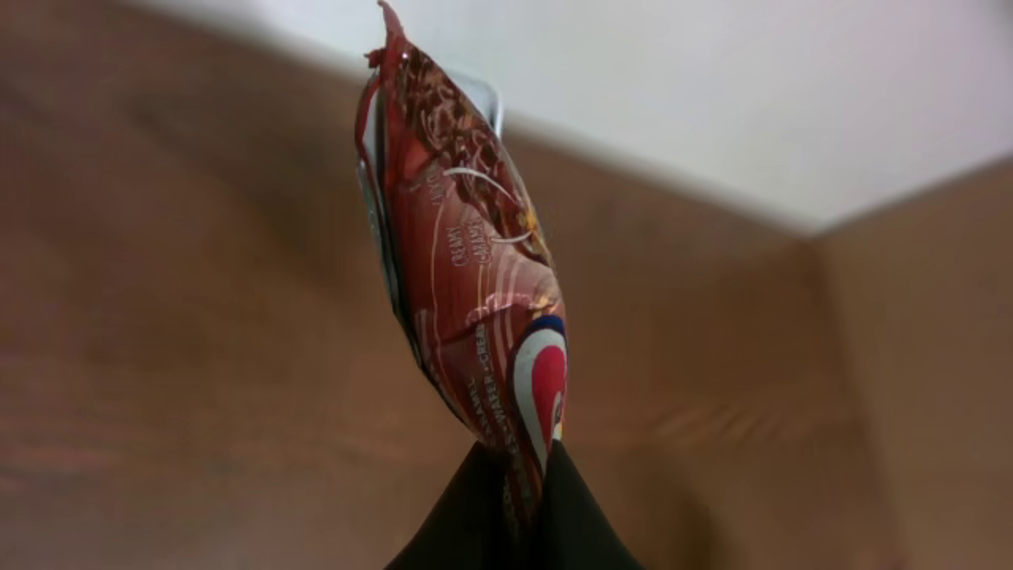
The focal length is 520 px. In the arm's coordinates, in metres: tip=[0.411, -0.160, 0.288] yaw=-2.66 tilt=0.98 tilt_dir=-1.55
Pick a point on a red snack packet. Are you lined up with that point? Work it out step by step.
Red snack packet: at (467, 269)
Spot straight below the gripper: (248, 479)
Offset right in the picture: about -0.019 m, ignoring height (the point only appears right of the landing spot because of the viewpoint)
Offset up in the picture: about 0.029 m
Picture right, in the arm's axes = (cos(yaw), sin(yaw)) = (cos(-2.66), sin(-2.66)) = (-0.886, -0.463)
Picture up, in the arm's axes = (-sin(yaw), cos(yaw)) = (0.463, -0.886)
Move = offset right * picture right + offset up * picture up = -0.019 * (-0.886, -0.463) + 0.029 * (0.463, -0.886) = (0.030, -0.017) m
Goal = tip + move = (0.411, -0.160) + (0.030, -0.017) = (0.441, -0.177) m
Length of the move = sqrt(0.030^2 + (-0.017)^2) = 0.034 m
Lined up (within 0.02 m)? 0.034 >= 0.02, so no
